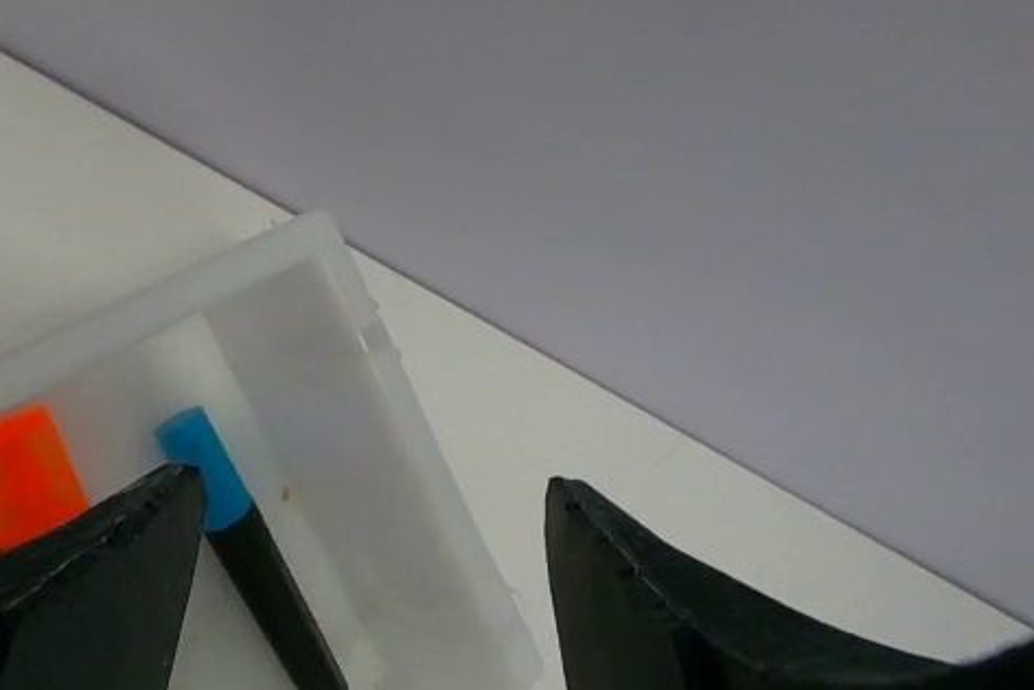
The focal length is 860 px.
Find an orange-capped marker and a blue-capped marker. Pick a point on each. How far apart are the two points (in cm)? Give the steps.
Orange-capped marker: pixel (20, 480), depth ≈ 22.2 cm
Blue-capped marker: pixel (235, 529), depth ≈ 24.8 cm
Gap across the image ≈ 5.3 cm
Depth gap = 24.8 − 22.2 = 2.6 cm
Distance = √(gap across the image² + depth gap²) = √(5.3² + 2.6²) = 5.9 cm
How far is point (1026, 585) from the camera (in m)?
0.49
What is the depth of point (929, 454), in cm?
36.1
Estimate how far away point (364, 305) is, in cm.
21.7
